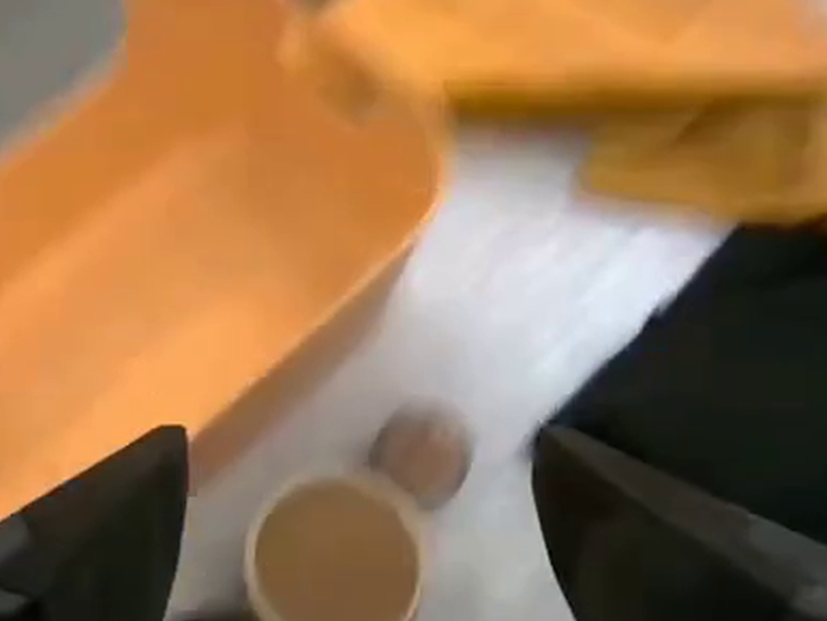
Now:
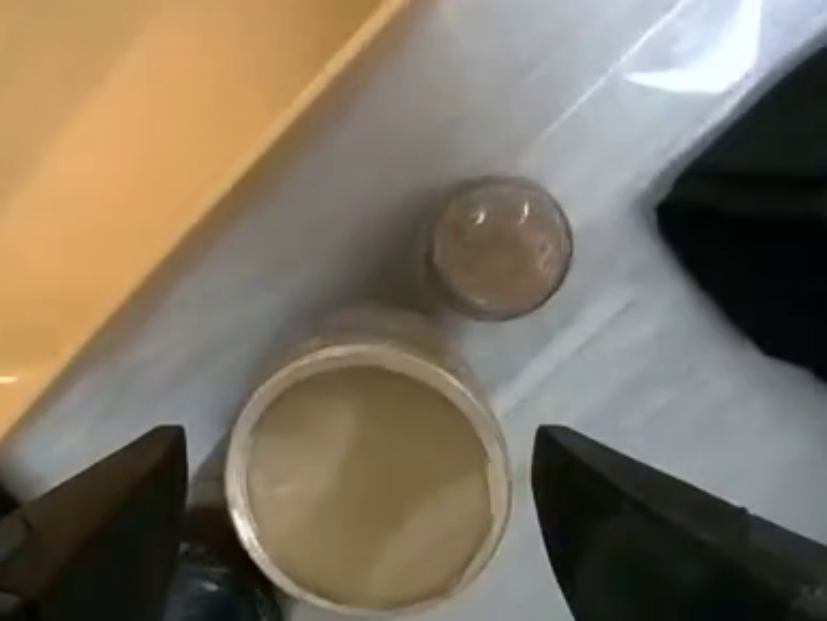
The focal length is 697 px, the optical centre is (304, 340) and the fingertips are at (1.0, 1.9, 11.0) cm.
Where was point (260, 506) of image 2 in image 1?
[263, 570]
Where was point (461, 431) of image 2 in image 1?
[399, 533]
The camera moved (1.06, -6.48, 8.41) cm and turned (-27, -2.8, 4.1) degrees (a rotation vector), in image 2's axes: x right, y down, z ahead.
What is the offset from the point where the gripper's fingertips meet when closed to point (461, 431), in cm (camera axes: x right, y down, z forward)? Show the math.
In image 1: (399, 533)
Lens distortion: small
Corrected for the turn = (399, 533) rotated by (27, 2.8, -4.1) degrees = (435, 190)
Shift in y = 190 - 431 = -241 px
Pixels from centre = 190 - 340 = -150 px
Depth = (focal length · move down - pixels from centre · move ahead) / shift = (697 · (-6.48) - (-150) · 8.41) / (-241) = (-4516.56 - (-1261.5)) / (-241) = -3255.06 / (-241) = 13.5 cm
Right of the camera = (x - centre x) · depth / focal length = (461 - 304) · 13.5 / 697 = 3.0 cm
Down from the camera = (y - centre y) · depth / focal length = (431 - 340) · 13.5 / 697 = 1.8 cm
Offset = (right, down, depth) - fingertips = (3.0, 1.8, 13.5) - (1.0, 1.9, 11.0) = (2.0, -0.1, 2.5) cm
Between the fingers? no
